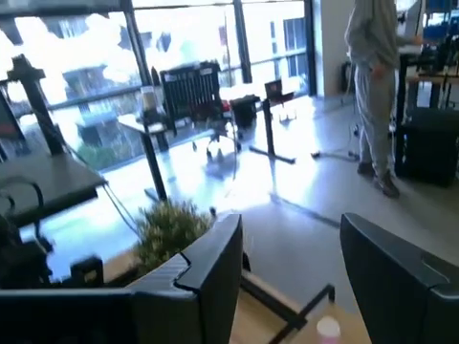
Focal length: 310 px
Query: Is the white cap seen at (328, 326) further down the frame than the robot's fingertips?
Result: yes
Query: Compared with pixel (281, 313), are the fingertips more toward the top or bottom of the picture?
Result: top
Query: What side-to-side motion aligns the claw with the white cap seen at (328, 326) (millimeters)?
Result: right 62 millimeters
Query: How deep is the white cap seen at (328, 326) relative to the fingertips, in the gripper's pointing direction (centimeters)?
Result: around 18.5 centimeters
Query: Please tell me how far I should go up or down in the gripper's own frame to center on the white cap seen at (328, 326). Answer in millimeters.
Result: down 245 millimeters
